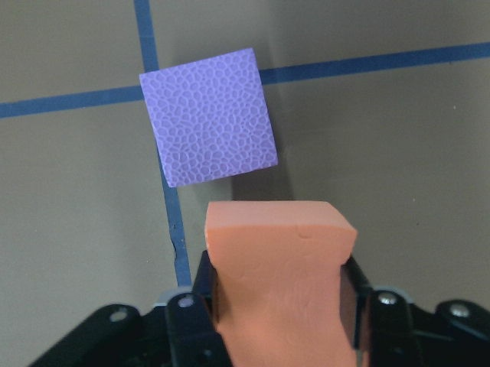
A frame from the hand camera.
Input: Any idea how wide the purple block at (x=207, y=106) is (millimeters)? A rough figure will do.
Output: 58
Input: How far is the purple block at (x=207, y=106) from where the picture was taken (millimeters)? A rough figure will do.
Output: 178
